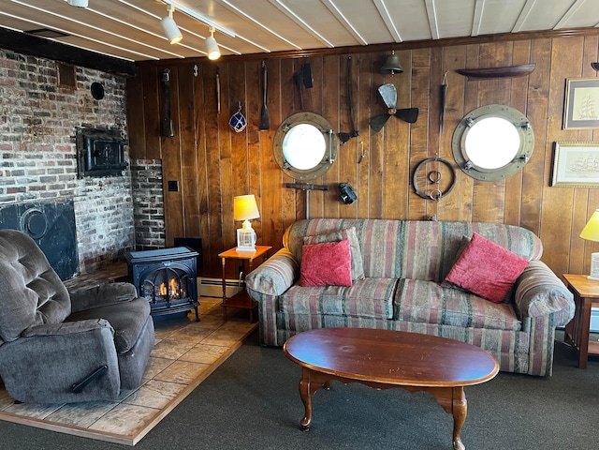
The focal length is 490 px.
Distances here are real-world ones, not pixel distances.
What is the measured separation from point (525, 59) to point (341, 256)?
2.05 m

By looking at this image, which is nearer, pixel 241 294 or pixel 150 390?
pixel 150 390

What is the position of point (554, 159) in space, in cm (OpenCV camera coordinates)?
(195, -50, 371)

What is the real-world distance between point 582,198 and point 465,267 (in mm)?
1147

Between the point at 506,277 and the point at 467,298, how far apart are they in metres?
0.31

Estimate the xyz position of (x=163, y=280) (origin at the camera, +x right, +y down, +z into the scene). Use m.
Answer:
(-1.11, 0.45, 3.96)

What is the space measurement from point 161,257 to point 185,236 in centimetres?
91

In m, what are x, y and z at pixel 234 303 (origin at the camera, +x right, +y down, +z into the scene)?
(-0.55, 0.66, 4.12)

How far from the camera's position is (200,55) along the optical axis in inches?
171

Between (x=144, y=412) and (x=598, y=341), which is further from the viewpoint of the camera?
(x=598, y=341)

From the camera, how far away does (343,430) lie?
8.23 ft

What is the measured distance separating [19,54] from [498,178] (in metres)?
3.77

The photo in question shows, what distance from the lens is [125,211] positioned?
4820 millimetres

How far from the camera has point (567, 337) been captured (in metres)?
3.54

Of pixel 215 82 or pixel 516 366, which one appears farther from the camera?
pixel 215 82

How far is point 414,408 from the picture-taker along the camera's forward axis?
2.71 meters

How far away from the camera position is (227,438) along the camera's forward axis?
2.45 m

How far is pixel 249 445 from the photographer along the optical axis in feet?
7.85

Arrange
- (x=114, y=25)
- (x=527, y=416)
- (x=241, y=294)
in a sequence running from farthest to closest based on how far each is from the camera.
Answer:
(x=241, y=294), (x=114, y=25), (x=527, y=416)

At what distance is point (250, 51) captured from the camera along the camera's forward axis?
4152mm

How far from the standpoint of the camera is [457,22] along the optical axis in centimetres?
332

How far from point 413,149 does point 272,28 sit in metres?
1.49

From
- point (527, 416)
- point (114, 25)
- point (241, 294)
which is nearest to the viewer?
point (527, 416)
